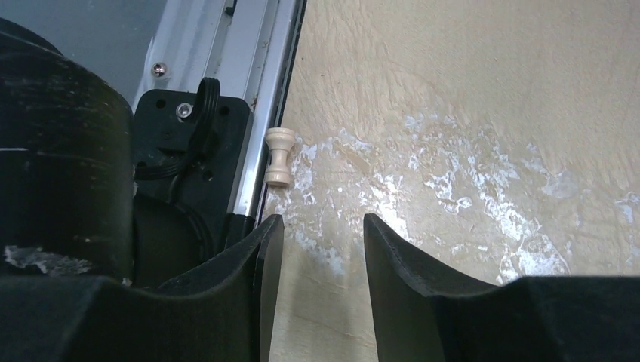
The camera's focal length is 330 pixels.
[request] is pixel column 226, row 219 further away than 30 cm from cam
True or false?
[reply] False.
